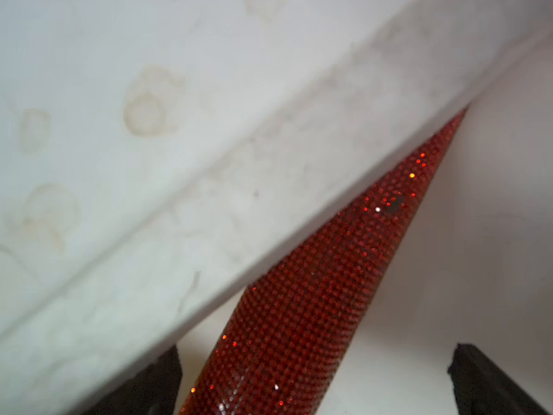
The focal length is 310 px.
<question>By what amount is the spot at (459, 398) deeper than the spot at (86, 113) in inches?</question>
<answer>0.9</answer>
<question>Report the depth value at the spot at (12, 102). Measure in inches.</question>
<answer>2.8</answer>
<question>What's the z-distance of the spot at (88, 144) from the camera in inches?</question>
<answer>2.6</answer>
<question>Find the real distance, not the image one, between the spot at (514, 385) and the spot at (41, 183). Measure in inches.</question>
<answer>4.5</answer>
<question>What is the depth value of the spot at (514, 385) in inches?</question>
<answer>2.8</answer>
